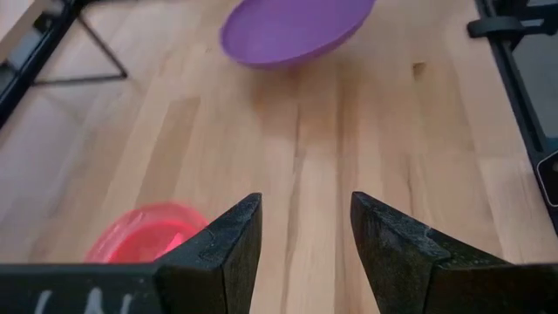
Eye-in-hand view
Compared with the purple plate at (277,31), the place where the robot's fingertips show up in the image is lower.
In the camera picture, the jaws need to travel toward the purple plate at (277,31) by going up.
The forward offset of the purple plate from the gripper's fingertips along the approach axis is 267 mm.
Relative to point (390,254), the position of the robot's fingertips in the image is higher.
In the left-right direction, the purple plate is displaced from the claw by 15 mm left.
